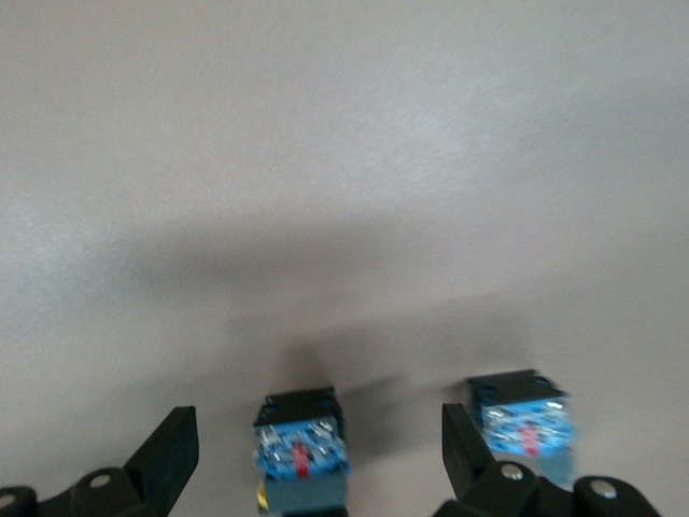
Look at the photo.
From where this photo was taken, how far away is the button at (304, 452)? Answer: About 15.5 centimetres.
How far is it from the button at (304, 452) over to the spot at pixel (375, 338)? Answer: About 5.3 centimetres.
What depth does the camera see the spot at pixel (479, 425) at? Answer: About 16.4 centimetres.
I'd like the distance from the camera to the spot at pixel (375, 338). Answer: About 17.8 centimetres.
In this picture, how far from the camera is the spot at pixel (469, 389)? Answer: About 17.9 centimetres.
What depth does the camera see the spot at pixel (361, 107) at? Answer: About 16.5 centimetres.
